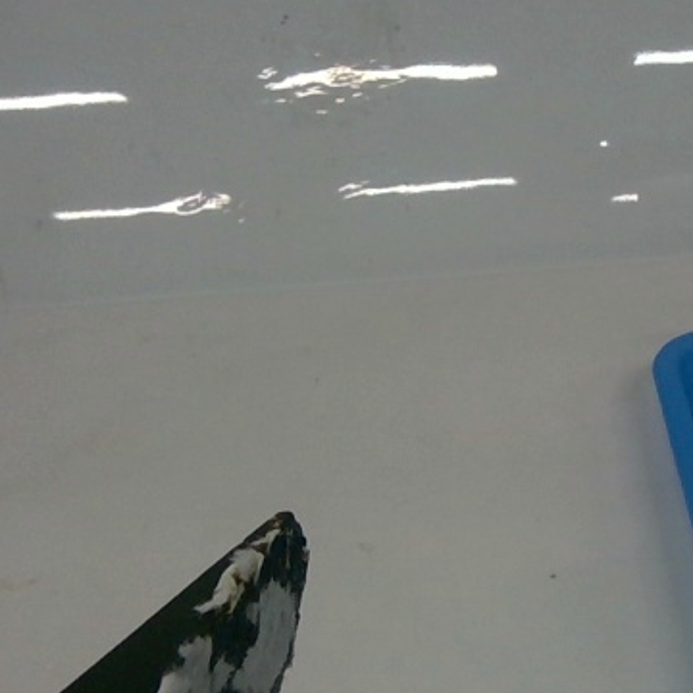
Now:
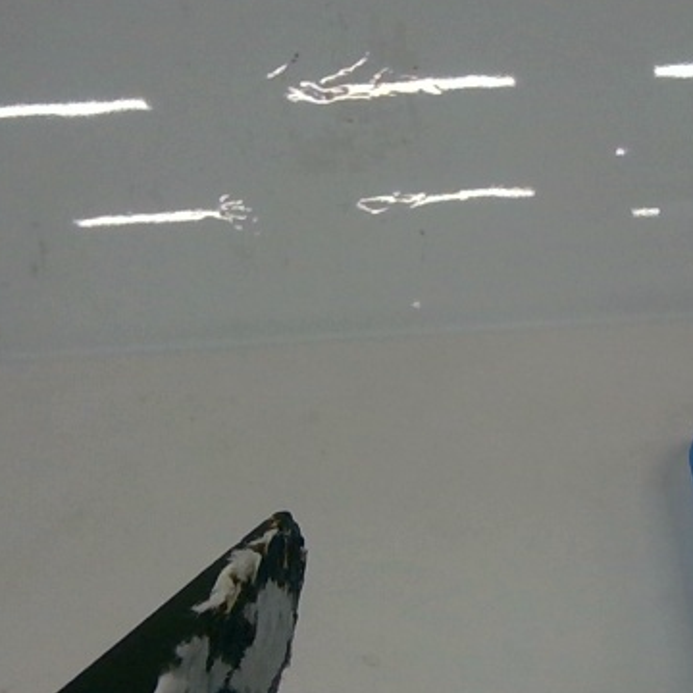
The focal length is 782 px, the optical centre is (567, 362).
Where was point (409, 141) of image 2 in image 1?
[392, 102]
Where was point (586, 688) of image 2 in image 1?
[560, 565]
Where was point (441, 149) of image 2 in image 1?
[423, 108]
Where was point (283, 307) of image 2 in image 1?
[276, 260]
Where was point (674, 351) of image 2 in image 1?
[642, 293]
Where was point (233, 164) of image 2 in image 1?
[227, 125]
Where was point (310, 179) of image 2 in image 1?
[300, 139]
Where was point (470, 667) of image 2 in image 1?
[456, 552]
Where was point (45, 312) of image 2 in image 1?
[49, 267]
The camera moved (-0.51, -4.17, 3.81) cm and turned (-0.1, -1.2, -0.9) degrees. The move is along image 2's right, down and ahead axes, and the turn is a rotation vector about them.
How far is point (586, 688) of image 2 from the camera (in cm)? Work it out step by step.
In image 1: (560, 565)
Lens distortion: small
Corrected for the turn = (560, 565) rotated by (0.1, 1.2, 0.9) degrees = (573, 564)
Disparity in y = 564 - 688 = -124 px
Pixels from centre = 564 - 362 = 202 px
Depth = (focal length * move down - pixels from centre * move ahead) / disparity = (782 * (-4.17) - 202 * 3.81) / (-124) = (-3260.94 - 769.62) / (-124) = -4030.56 / (-124) = 32.5 cm
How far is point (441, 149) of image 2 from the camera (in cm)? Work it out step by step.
In image 1: (423, 108)
Lens distortion: small
Corrected for the turn = (423, 108) rotated by (0.1, 1.2, 0.9) degrees = (444, 105)
Disparity in y = 105 - 149 = -44 px
Pixels from centre = 105 - 362 = -257 px
Depth = (focal length * move down - pixels from centre * move ahead) / disparity = (782 * (-4.17) - (-257) * 3.81) / (-44) = (-3260.94 - (-979.17)) / (-44) = -2281.77 / (-44) = 51.9 cm
